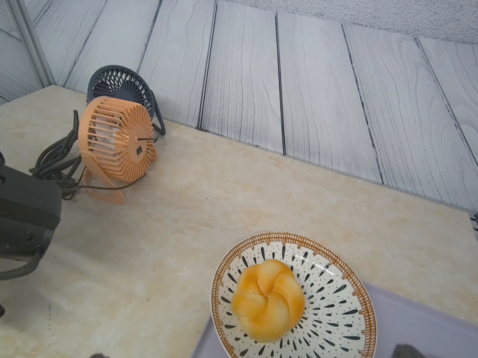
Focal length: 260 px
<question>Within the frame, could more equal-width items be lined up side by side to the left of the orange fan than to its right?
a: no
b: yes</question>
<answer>a</answer>
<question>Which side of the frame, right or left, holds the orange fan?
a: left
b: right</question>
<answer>a</answer>
